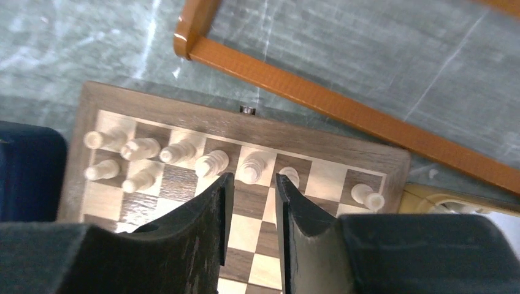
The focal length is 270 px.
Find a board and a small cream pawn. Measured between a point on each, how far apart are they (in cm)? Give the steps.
Board: at (336, 162), depth ≈ 22.7 cm
Small cream pawn: at (105, 169), depth ≈ 21.5 cm
Difference in the image plane ≈ 19.1 cm
Depth difference = 22.7 - 21.5 = 1.2 cm
Total distance = sqrt(difference in the image plane^2 + depth difference^2) = sqrt(19.1^2 + 1.2^2) = 19.1 cm
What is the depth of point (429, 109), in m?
0.246
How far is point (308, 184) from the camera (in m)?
0.228
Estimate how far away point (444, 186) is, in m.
0.252
